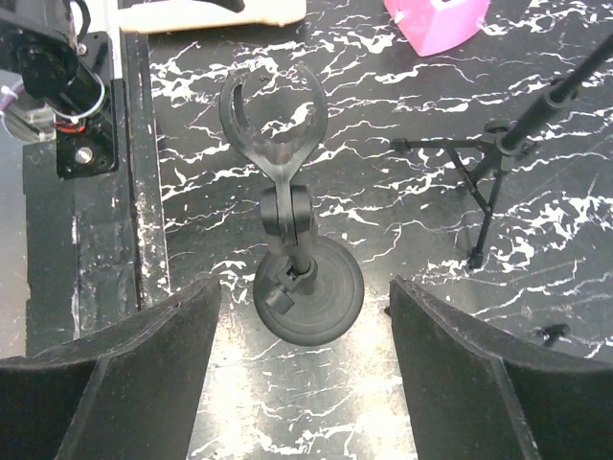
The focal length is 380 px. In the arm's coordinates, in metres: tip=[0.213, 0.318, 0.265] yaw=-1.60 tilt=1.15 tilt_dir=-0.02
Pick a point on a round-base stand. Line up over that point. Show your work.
Round-base stand: pixel (308, 292)
Spot straight below the gripper: (308, 321)
Gap right in the picture ≈ 0.000 m
Gap up in the picture ≈ 0.028 m
Picture right, in the arm's axes = (cos(yaw), sin(yaw)) = (cos(-1.60), sin(-1.60)) = (-0.029, -1.000)
Picture up, in the arm's axes = (-sin(yaw), cos(yaw)) = (1.000, -0.029)
Move = gap right · picture right + gap up · picture up = 0.000 · (-0.029, -1.000) + 0.028 · (1.000, -0.029) = (0.028, -0.001) m
Target = tip + move = (0.213, 0.318) + (0.028, -0.001) = (0.241, 0.317) m
Distance to move = √(0.028² + (-0.001)²) = 0.028 m
Lined up already (within 0.02 m)? 0.028 ≥ 0.02, so no
